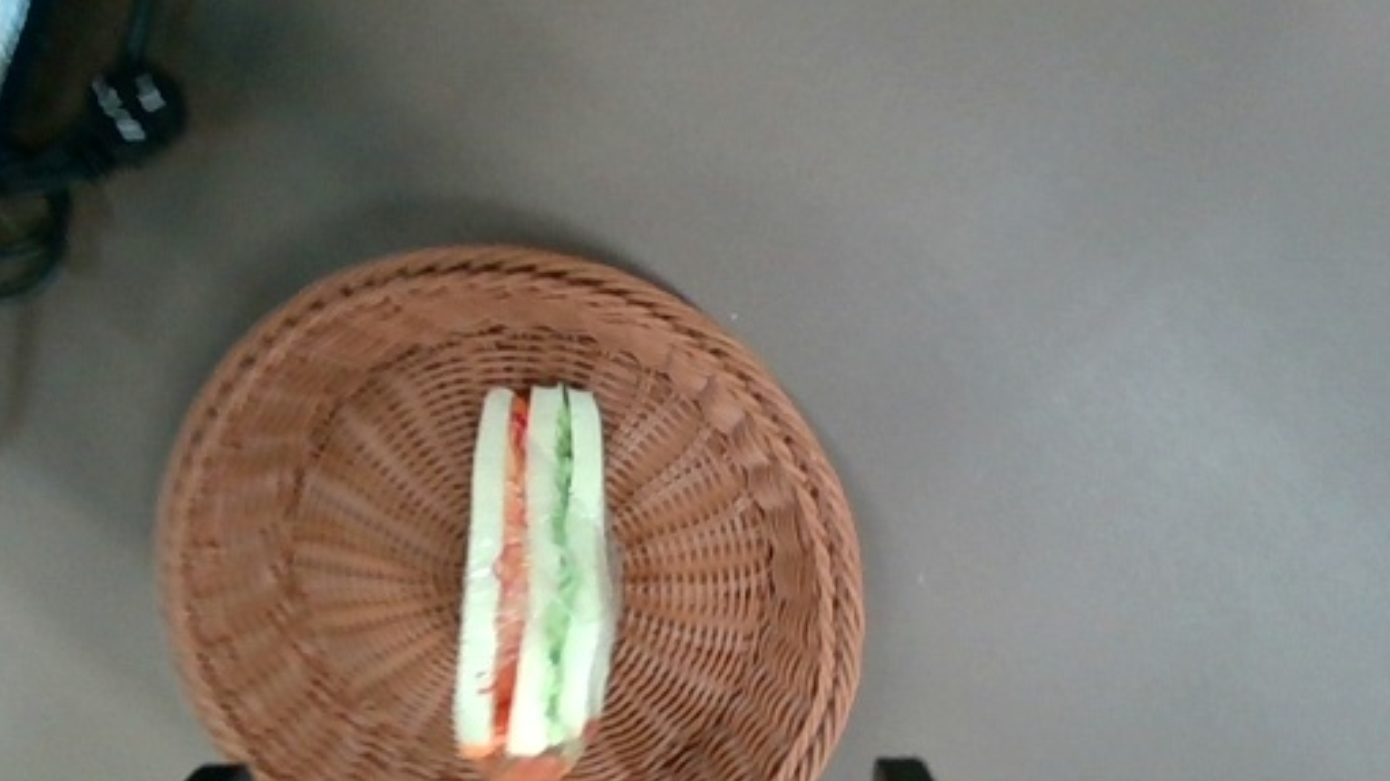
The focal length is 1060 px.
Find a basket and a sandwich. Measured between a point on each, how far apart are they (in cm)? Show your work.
Basket: pixel (311, 578), depth ≈ 47.7 cm
Sandwich: pixel (534, 572), depth ≈ 38.5 cm
Gap in the image plane ≈ 11.6 cm
Depth gap = 47.7 − 38.5 = 9.2 cm
Total distance = √(gap in the image plane² + depth gap²) = √(11.6² + 9.2²) = 14.8 cm
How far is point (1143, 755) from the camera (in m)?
0.473
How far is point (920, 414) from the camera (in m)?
0.447
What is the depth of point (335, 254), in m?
0.456
